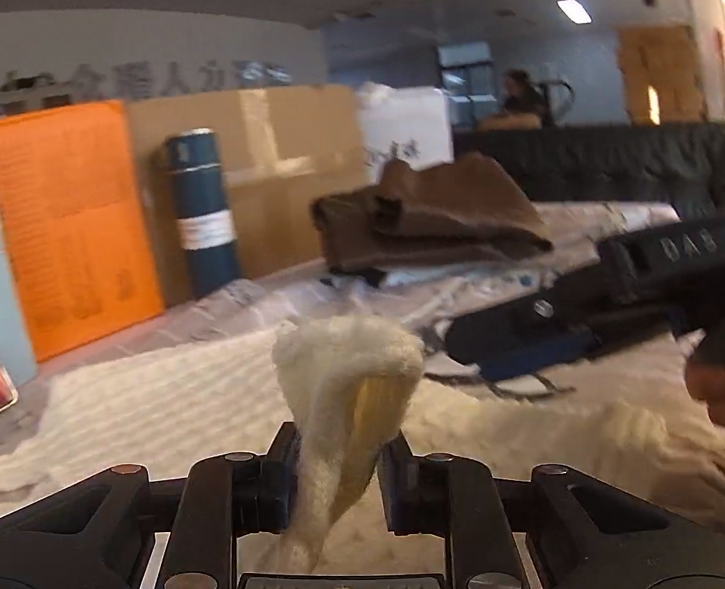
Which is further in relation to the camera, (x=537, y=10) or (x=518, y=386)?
(x=537, y=10)

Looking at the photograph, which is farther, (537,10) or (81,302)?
(537,10)

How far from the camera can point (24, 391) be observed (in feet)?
1.398

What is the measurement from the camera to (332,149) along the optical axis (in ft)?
2.718

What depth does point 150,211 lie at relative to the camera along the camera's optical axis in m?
0.614

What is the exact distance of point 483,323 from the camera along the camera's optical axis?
17.3 centimetres

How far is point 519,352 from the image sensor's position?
0.167 meters

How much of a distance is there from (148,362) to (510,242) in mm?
396

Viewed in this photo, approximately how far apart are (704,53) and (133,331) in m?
5.140

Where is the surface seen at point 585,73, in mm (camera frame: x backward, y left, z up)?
(-5163, -2564, 2523)

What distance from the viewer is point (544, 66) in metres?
5.382

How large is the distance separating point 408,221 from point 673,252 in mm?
386

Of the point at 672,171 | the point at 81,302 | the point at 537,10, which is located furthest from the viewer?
the point at 537,10

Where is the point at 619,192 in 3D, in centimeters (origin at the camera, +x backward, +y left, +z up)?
(-166.9, -92.0, 36.7)

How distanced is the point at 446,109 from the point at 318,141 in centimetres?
29.8

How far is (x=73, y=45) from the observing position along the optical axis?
3454 millimetres

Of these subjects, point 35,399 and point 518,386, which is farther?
point 35,399

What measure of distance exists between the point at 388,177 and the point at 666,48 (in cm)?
389.6

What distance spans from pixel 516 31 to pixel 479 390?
6185mm

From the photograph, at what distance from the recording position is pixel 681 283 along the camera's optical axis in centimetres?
14.4

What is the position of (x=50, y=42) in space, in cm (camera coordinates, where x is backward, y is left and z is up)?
(-328.4, 249.4, 206.6)

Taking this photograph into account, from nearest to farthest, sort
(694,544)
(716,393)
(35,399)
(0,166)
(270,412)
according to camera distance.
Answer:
(694,544), (716,393), (270,412), (35,399), (0,166)

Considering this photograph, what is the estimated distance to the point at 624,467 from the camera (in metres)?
0.210
